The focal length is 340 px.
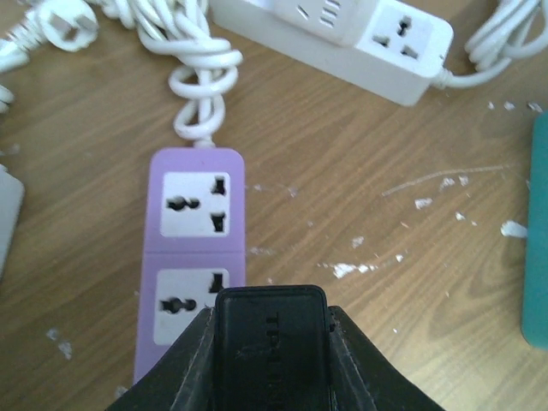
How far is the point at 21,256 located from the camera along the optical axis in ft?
0.605

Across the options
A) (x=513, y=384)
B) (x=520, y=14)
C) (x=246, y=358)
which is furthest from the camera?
(x=520, y=14)

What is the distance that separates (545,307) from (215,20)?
27.2 centimetres

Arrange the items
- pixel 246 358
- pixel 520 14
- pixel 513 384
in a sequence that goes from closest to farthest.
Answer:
pixel 246 358 → pixel 513 384 → pixel 520 14

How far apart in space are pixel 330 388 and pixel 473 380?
0.551ft

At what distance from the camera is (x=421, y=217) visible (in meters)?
0.208

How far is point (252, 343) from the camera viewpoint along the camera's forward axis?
0.075m

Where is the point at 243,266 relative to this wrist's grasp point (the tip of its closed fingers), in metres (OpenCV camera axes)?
(-0.015, -0.006, 0.067)

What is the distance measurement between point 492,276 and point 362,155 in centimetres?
10.7

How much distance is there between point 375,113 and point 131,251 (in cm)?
17.7

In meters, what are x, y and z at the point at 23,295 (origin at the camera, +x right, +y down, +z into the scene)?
(-0.134, 0.047, 0.179)

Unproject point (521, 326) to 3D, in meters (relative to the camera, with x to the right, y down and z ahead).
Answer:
(0.144, 0.068, 0.193)

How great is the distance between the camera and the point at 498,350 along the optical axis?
188mm

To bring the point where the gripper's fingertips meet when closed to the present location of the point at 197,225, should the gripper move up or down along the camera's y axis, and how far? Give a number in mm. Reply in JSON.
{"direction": "up", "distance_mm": 26}

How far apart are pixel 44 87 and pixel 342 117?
0.639 feet

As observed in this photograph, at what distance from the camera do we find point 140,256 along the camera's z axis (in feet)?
0.621

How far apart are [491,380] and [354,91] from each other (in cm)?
19.3

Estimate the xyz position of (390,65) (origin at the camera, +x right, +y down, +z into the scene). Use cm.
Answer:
(7.2, -8.8, 20.4)

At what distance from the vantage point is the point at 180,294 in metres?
0.156

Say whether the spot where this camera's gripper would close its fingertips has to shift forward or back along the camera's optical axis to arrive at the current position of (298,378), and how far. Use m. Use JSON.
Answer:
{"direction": "back", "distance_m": 0.022}

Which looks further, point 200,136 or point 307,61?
point 307,61

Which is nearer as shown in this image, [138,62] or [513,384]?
[513,384]

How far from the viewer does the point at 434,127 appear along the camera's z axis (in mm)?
227

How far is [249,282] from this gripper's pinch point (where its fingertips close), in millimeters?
95

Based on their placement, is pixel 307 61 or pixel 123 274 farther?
pixel 307 61

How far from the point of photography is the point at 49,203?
194mm

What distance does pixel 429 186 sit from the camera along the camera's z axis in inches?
8.42
